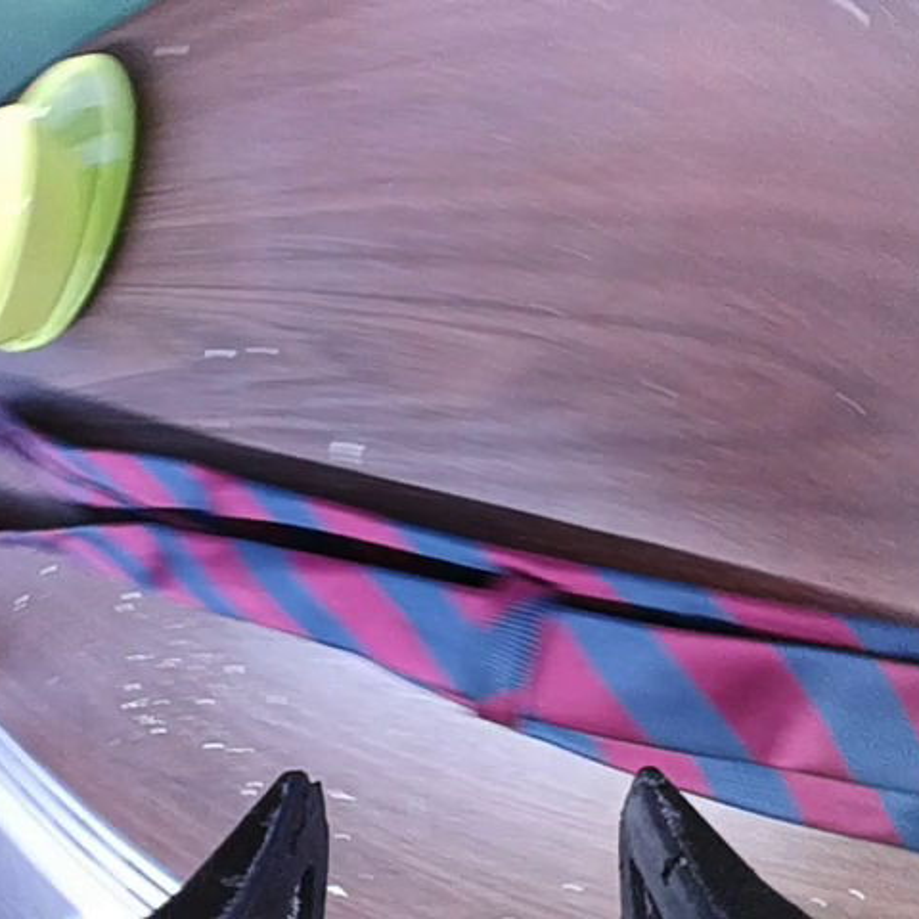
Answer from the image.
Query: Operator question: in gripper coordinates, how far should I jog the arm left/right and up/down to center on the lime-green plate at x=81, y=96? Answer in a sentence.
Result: In gripper coordinates, pointing the fingers straight at the lime-green plate at x=81, y=96 calls for a shift of 19 cm to the left and 15 cm up.
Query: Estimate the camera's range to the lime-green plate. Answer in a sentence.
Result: The distance between the lens and the lime-green plate is 24 cm.
